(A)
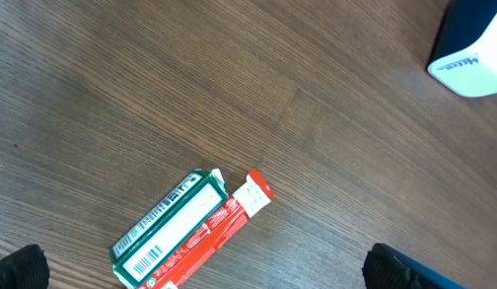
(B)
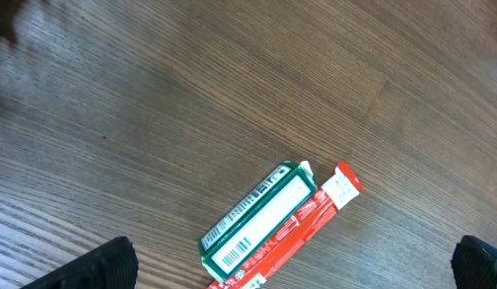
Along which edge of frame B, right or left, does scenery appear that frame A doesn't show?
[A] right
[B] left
[B]
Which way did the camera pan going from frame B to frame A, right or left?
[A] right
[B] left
[A]
